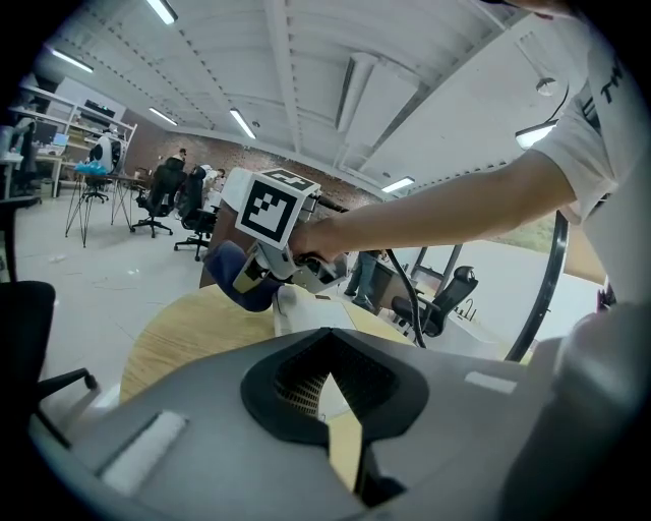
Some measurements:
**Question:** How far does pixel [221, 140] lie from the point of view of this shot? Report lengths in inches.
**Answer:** 135.0

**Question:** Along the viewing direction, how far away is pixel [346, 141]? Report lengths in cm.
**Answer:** 239.1

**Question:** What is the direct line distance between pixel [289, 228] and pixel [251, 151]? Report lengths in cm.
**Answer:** 508.1

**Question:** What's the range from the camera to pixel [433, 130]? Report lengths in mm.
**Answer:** 1583

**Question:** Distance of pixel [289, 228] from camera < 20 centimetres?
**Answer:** yes

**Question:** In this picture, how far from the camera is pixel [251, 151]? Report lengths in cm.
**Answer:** 365.4

